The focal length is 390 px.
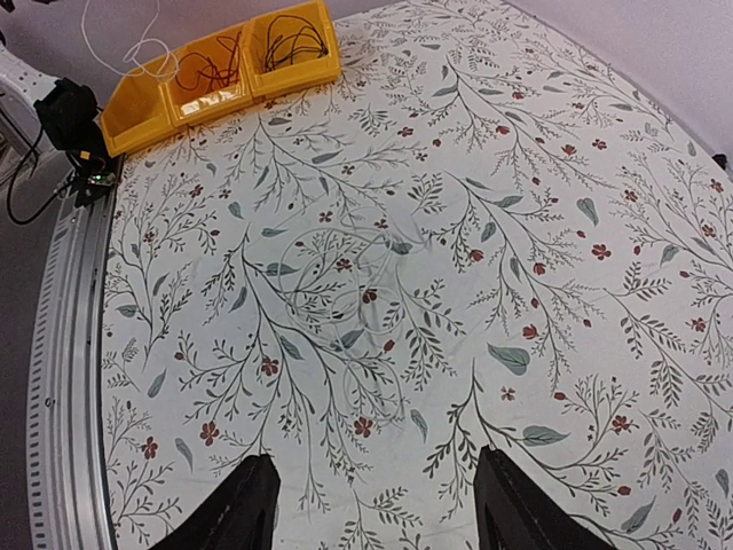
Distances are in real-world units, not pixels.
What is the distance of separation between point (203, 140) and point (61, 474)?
44.0 centimetres

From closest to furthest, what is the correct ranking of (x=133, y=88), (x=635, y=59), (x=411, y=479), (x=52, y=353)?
1. (x=411, y=479)
2. (x=52, y=353)
3. (x=635, y=59)
4. (x=133, y=88)

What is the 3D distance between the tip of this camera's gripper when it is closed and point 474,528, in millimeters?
171

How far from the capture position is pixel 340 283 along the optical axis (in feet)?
1.048

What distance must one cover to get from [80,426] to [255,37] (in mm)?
549

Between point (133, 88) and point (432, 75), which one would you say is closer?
point (432, 75)

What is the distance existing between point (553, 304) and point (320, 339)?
0.597 feet

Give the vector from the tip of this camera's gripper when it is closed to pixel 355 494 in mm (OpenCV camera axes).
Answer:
(-10, 95, 138)

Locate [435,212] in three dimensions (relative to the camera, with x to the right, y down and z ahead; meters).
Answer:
(0.060, -0.053, 0.339)

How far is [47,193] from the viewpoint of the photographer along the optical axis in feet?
1.737

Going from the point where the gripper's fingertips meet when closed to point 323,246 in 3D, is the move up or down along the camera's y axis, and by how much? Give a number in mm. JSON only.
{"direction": "up", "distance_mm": 75}

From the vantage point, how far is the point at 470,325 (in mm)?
280

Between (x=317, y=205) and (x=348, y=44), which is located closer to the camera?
(x=317, y=205)

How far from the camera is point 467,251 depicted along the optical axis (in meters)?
0.313

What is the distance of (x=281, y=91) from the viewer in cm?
47.5

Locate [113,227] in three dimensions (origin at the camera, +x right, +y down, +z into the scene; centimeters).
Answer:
(-32.4, -5.8, 42.5)

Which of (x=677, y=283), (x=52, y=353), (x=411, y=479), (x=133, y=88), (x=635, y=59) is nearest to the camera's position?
(x=411, y=479)

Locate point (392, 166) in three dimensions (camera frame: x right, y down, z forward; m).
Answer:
(0.024, -0.106, 0.380)

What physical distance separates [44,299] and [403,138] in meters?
0.494

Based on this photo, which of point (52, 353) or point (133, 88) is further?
point (133, 88)

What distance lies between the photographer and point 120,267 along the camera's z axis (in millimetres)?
384

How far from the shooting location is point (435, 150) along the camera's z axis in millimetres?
381

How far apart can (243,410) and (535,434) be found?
213mm

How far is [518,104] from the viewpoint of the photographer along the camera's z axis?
0.401 meters

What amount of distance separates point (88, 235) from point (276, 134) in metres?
0.289

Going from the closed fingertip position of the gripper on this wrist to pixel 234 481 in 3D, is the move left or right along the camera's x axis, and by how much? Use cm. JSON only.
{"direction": "left", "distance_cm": 3.2}

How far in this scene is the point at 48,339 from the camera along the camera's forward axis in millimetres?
350
